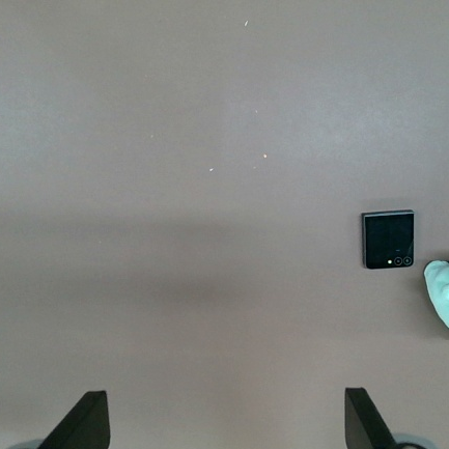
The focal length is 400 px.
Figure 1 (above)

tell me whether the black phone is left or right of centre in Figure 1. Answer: right
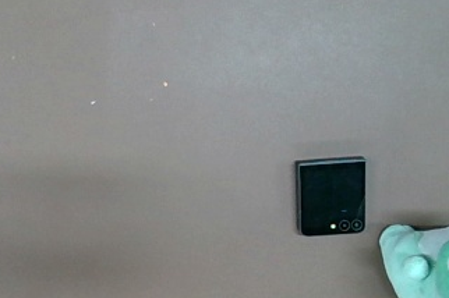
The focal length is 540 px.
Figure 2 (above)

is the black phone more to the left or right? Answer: right
